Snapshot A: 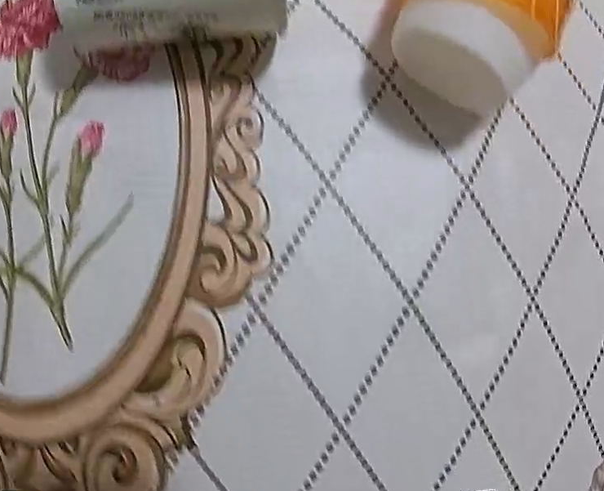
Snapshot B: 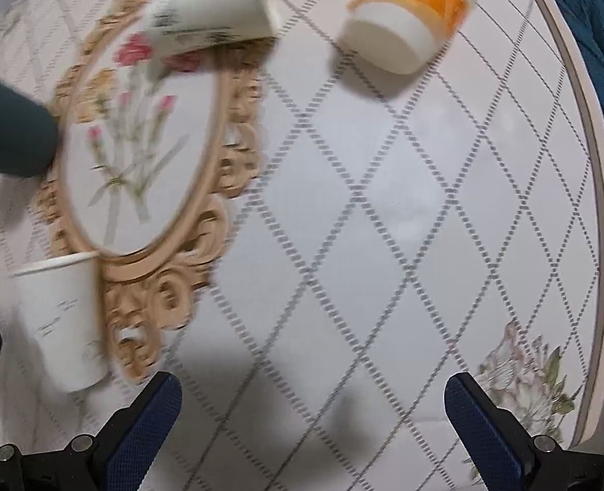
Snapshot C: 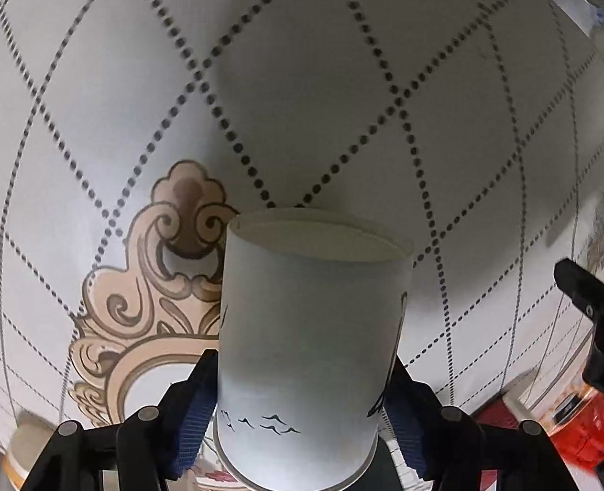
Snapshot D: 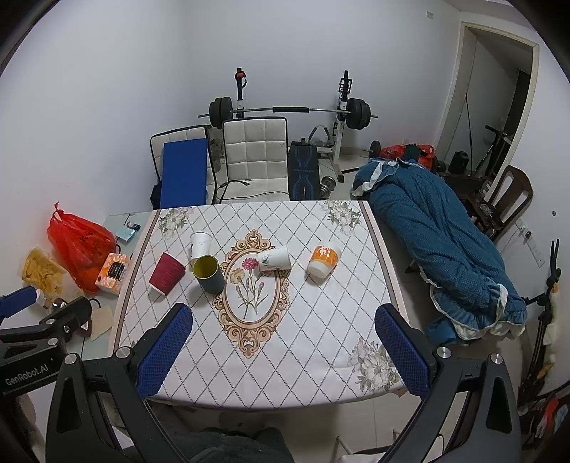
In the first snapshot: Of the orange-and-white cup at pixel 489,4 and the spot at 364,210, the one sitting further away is the spot at 364,210.
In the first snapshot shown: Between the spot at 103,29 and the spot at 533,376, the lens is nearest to the spot at 103,29.
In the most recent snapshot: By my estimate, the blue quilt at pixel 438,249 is 109.4 cm from the camera.
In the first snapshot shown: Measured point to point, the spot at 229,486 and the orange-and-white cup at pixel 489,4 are 23.1 cm apart.
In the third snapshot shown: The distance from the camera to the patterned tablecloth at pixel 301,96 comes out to 9.6 cm.
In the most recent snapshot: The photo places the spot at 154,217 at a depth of 80.7 cm.
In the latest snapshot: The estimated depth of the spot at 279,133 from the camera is 124.8 cm.
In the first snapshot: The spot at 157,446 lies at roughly 19.6 cm from the camera.
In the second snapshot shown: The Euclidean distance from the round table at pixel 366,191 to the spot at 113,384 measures 24.6 cm.
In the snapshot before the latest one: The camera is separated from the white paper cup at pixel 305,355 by 6.8 cm.
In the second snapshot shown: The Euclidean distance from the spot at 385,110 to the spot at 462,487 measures 32.5 cm.
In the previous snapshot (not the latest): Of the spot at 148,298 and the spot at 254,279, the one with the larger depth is the spot at 148,298.
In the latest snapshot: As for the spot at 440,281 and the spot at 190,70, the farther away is the spot at 190,70.
